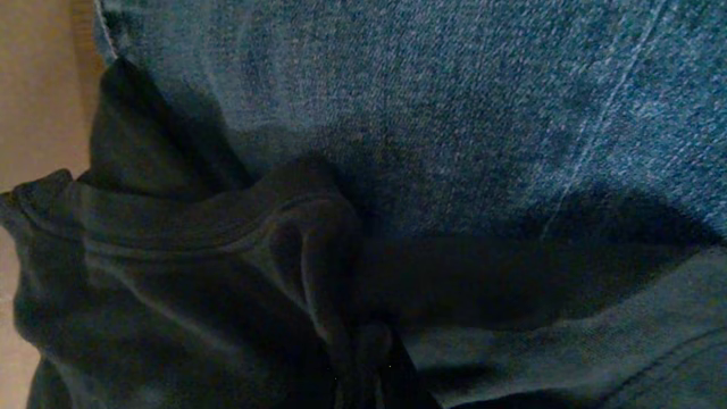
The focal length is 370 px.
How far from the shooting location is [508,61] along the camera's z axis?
74 mm

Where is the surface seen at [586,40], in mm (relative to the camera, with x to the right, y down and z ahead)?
(41, -31, 68)

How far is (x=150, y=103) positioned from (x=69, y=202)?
0.07 metres

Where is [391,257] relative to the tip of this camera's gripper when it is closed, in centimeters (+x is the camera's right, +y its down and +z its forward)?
(0.8, -2.0, 0.2)

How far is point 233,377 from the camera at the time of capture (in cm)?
11.1

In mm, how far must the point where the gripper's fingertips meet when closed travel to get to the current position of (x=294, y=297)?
20

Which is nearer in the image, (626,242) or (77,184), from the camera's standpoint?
(626,242)

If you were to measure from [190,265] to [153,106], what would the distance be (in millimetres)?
56

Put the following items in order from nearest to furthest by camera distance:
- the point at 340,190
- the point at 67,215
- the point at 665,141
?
the point at 665,141 → the point at 340,190 → the point at 67,215

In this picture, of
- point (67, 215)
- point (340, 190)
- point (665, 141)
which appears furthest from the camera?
point (67, 215)

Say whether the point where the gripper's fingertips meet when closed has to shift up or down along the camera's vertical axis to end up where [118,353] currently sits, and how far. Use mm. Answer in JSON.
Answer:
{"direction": "down", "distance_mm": 21}

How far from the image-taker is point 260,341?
10.6 centimetres

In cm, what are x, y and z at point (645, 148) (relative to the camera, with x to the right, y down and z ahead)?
(5.6, -1.1, 7.3)

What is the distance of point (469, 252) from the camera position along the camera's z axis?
9.3cm

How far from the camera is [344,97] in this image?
0.295 ft

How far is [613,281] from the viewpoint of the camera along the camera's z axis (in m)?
0.08

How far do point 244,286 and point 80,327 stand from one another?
8.5 centimetres

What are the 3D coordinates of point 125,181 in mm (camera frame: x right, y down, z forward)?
(-86, -9, 131)

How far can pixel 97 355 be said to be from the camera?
0.452 feet

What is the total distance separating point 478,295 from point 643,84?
0.185 ft

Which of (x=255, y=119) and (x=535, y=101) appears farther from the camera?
(x=255, y=119)

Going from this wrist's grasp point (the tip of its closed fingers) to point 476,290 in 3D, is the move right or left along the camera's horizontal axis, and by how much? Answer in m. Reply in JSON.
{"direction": "right", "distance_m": 0.029}

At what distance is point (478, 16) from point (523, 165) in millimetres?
32

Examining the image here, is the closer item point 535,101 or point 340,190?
point 535,101

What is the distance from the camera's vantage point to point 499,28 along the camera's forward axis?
7.3 centimetres

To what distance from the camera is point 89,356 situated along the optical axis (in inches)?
5.48

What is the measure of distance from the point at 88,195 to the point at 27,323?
64mm
